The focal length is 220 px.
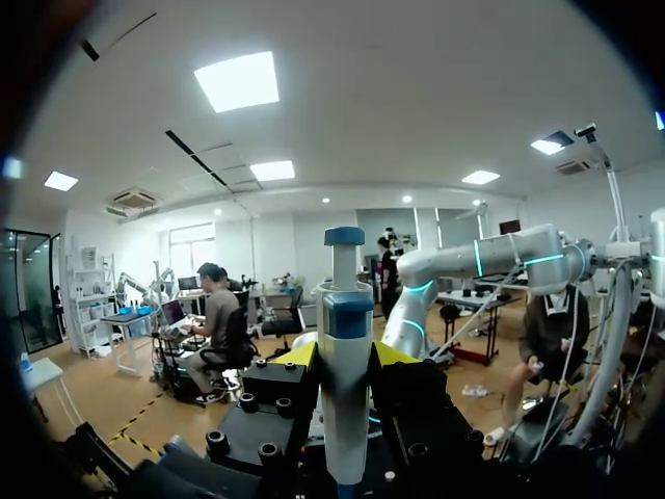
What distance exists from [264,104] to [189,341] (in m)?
2.973

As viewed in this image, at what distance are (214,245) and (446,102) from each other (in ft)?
17.526

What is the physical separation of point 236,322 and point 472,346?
2.806 meters

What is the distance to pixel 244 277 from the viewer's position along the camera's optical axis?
179.96 inches

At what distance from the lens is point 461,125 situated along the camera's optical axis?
1895 mm

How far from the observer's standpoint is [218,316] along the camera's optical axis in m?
1.554

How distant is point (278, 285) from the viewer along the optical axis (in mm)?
4100

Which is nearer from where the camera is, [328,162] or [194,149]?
[194,149]

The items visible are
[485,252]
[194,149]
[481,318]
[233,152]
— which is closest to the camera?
[485,252]

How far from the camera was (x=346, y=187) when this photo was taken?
12.552 feet

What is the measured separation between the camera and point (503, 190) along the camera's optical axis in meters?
4.213

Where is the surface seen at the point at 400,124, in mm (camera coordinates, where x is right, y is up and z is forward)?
(622, 1482, 2013)

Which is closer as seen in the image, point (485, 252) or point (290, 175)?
point (485, 252)

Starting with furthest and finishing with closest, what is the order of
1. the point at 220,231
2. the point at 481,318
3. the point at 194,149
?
the point at 220,231 → the point at 481,318 → the point at 194,149

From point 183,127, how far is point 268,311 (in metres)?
3.227

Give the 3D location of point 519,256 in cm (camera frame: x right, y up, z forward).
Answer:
(45.2, 1.1, 43.7)

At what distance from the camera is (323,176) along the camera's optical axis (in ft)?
11.306

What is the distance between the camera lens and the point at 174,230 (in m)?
4.638

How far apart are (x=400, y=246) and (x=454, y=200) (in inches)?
142.46

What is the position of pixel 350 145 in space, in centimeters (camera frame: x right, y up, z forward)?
(9.1, 142.4, 245.9)

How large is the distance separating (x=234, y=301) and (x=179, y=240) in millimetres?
4613

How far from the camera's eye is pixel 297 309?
2389mm

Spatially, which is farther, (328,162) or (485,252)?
(328,162)
